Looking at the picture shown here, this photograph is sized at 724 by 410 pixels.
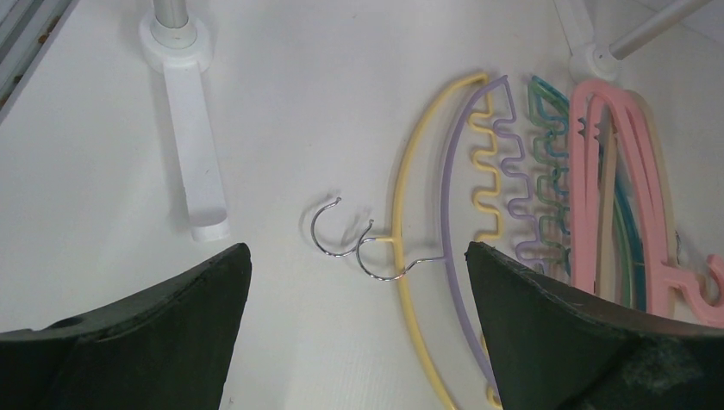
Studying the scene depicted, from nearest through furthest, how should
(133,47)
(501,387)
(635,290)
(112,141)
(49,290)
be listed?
(501,387) < (49,290) < (112,141) < (133,47) < (635,290)

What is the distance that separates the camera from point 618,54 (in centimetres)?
46.6

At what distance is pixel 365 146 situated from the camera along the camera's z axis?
375mm

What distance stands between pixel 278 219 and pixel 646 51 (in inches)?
23.73

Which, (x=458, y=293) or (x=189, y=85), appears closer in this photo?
(x=189, y=85)

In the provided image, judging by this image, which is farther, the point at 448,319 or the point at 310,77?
the point at 310,77

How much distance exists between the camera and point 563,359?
0.08 meters

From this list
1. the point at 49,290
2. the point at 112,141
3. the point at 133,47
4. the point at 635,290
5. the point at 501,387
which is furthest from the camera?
the point at 635,290

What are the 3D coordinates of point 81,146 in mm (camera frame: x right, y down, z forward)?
(-231, -48, 303)

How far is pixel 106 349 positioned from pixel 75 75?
35.0cm

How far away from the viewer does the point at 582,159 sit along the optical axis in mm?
412

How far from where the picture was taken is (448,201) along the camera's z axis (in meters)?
0.37

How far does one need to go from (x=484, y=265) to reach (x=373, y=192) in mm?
240

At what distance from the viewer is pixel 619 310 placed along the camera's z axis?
0.08 metres

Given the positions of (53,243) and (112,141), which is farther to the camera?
(112,141)

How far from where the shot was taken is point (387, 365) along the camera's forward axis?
1.064 feet

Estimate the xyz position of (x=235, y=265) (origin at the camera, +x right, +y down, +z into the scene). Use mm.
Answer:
(-45, 21, 131)

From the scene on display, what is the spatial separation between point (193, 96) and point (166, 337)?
287mm

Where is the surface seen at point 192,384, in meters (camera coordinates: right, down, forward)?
(-0.045, 0.048, 0.097)

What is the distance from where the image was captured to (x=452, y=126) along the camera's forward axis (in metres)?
0.41

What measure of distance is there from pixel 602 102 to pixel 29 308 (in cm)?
60.3

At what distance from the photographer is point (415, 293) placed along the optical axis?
1.147 feet

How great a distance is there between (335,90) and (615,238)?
0.36 meters
